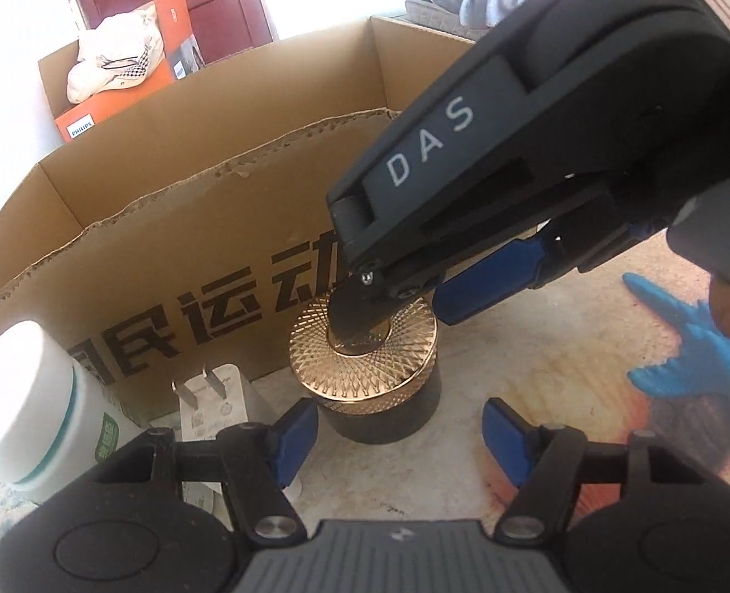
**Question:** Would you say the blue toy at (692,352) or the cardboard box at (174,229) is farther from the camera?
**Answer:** blue toy

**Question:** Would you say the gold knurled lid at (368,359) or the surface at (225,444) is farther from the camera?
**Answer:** gold knurled lid at (368,359)

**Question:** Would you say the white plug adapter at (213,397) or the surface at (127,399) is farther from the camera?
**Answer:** surface at (127,399)

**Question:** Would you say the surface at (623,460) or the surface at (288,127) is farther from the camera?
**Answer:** surface at (288,127)

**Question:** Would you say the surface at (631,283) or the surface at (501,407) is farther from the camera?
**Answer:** surface at (631,283)

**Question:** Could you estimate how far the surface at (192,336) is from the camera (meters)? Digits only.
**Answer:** 0.167

